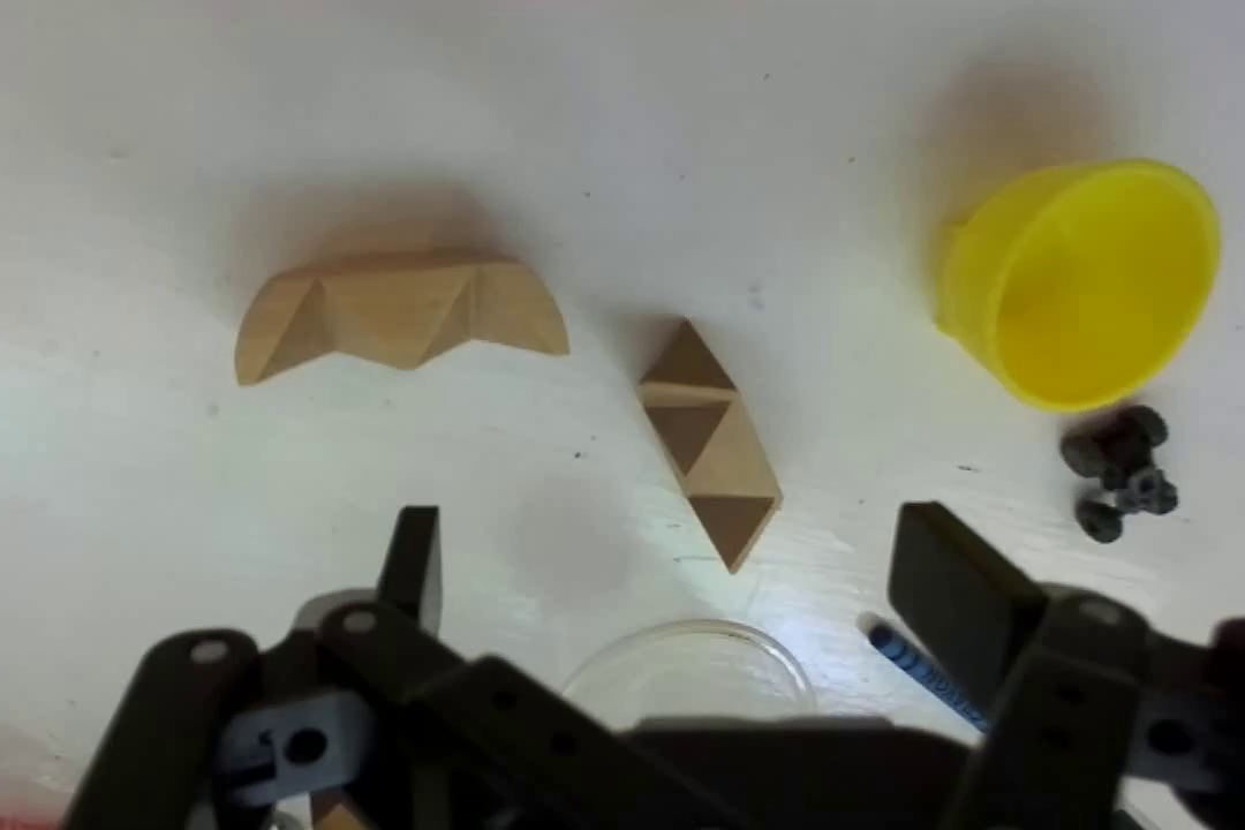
[request] Would a leftward swipe starting at the crown-shaped block seen at (399, 309), as seen by the camera, head toward the narrow block seen at (712, 443)? Format: JSON
[reply] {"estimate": "no"}
[request] For an arm entering from the left edge of the camera's view, which of the narrow block seen at (712, 443) or the crown-shaped block seen at (399, 309) is first in line? Format: JSON
[reply] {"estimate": "the crown-shaped block"}
